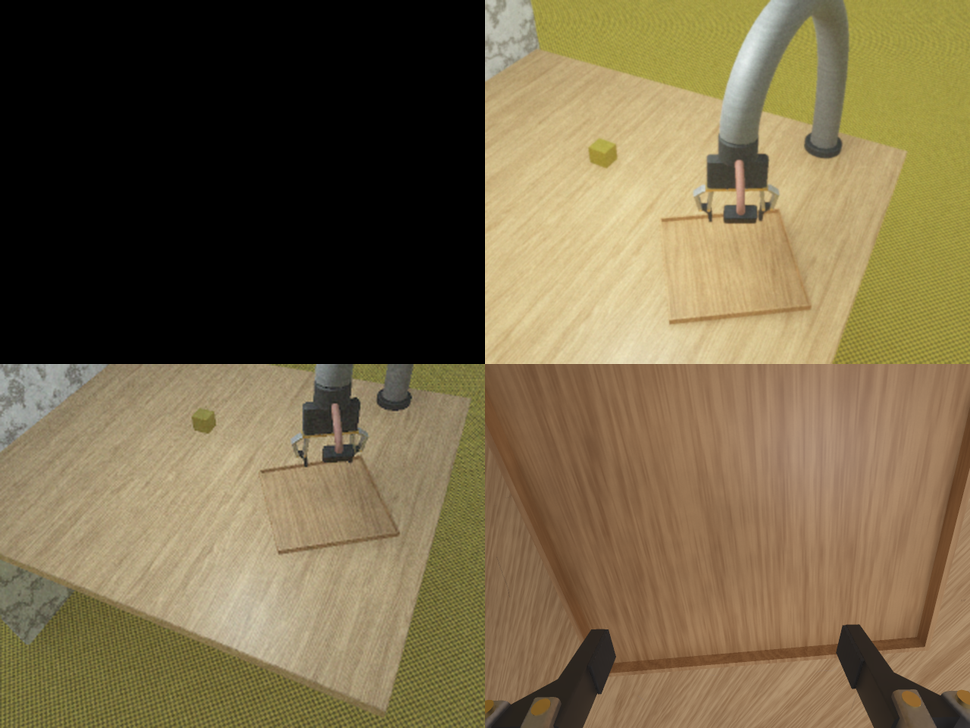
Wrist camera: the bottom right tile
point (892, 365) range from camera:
13.9 centimeters
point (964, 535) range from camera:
18.3 centimeters
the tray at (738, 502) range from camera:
17.0 centimeters
